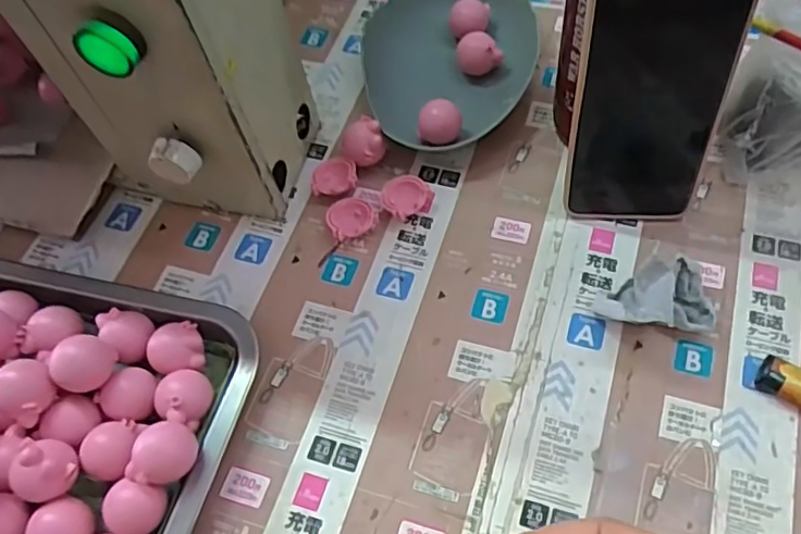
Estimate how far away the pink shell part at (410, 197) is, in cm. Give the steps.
Edges: (381, 197), (433, 197)
Real span ≈ 3.4 cm
Span in pixels = 433 - 381 = 52 px
Focal length ≈ 650 px
Distance from the camera = focal length · real span / span in pixels = 650 · 3.4 / 52 = 42.5 cm
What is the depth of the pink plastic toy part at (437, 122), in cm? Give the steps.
Edges: (439, 98), (439, 146)
Real span ≈ 3.2 cm
Span in pixels = 146 - 98 = 48 px
Distance from the camera = focal length · real span / span in pixels = 650 · 3.2 / 48 = 43.3 cm
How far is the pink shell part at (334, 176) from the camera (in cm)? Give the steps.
Edges: (312, 176), (357, 176)
Real span ≈ 3.0 cm
Span in pixels = 357 - 312 = 45 px
Distance from the camera = focal length · real span / span in pixels = 650 · 3.0 / 45 = 43.3 cm
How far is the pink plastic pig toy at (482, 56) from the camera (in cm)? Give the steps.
Edges: (455, 54), (503, 54)
Real span ≈ 3.4 cm
Span in pixels = 503 - 455 = 48 px
Distance from the camera = focal length · real span / span in pixels = 650 · 3.4 / 48 = 46.0 cm
